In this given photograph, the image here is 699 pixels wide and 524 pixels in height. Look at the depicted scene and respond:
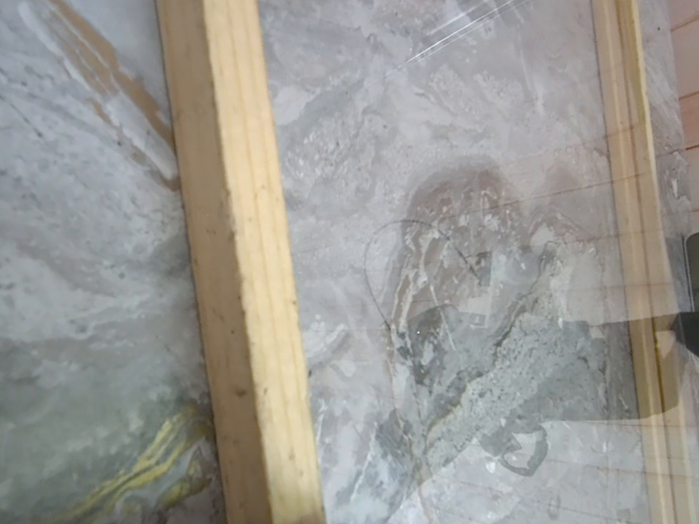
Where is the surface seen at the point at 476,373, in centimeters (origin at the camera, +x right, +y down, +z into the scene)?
(4.9, 4.3, 18.0)

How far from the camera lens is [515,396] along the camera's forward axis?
7.93 inches

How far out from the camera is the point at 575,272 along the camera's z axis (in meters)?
0.266

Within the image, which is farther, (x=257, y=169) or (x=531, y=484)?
(x=531, y=484)

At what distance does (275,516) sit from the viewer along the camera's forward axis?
0.266 feet

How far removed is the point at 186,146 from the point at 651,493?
1.225 feet

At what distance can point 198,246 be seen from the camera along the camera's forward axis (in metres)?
0.095

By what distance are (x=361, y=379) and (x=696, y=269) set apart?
18.32 inches

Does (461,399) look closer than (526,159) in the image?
Yes

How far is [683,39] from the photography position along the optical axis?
0.574m

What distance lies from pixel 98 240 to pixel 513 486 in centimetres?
18.8

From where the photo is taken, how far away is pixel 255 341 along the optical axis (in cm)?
8.5

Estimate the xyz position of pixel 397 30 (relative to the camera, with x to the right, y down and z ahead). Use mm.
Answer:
(16, -78, 170)

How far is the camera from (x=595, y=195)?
30.3cm

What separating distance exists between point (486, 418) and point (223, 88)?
15.4cm

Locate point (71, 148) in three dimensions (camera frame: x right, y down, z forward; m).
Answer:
(-0.056, -0.021, 0.084)

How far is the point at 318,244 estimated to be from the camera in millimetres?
128

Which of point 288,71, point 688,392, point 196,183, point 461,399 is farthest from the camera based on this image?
point 688,392

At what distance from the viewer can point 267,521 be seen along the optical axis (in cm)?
8.2

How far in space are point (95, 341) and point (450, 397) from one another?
12.7 cm

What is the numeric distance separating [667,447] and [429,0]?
1.058ft

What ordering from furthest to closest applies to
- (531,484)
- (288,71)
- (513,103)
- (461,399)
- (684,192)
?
(684,192) > (513,103) > (531,484) > (461,399) > (288,71)
